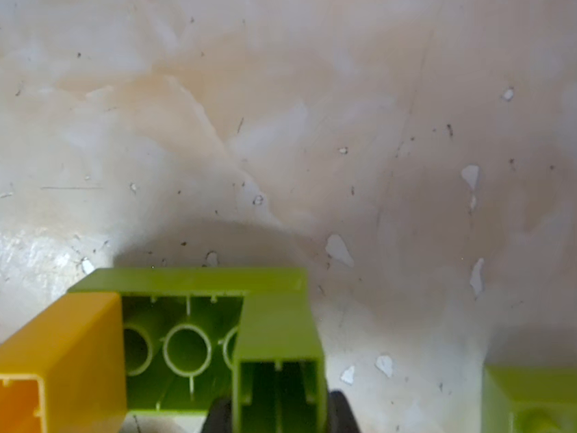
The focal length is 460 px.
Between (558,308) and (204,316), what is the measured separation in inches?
4.04

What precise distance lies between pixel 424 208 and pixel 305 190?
0.035m

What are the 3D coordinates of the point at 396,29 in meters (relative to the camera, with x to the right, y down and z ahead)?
(0.031, -0.051, 0.129)

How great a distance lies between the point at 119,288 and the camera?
12.2 cm

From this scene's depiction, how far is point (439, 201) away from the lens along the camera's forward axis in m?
0.137

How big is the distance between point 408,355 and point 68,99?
0.127 metres

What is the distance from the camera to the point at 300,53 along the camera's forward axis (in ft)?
0.431

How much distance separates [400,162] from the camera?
0.136m

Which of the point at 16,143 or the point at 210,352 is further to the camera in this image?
the point at 16,143

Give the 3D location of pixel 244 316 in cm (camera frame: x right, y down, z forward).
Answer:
(-1.0, 1.9, 9.9)

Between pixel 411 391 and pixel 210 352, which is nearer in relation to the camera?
pixel 210 352

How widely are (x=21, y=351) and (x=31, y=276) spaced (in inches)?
2.60

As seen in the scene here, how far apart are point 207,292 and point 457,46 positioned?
3.71 inches

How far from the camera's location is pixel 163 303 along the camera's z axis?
5.07 inches

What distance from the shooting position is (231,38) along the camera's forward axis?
0.132 metres

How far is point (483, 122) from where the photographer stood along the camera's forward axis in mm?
133

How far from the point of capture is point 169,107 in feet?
0.446

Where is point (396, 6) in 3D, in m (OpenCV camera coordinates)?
(0.031, -0.057, 0.128)

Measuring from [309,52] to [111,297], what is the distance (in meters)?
0.083

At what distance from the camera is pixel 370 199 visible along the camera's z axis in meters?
0.138
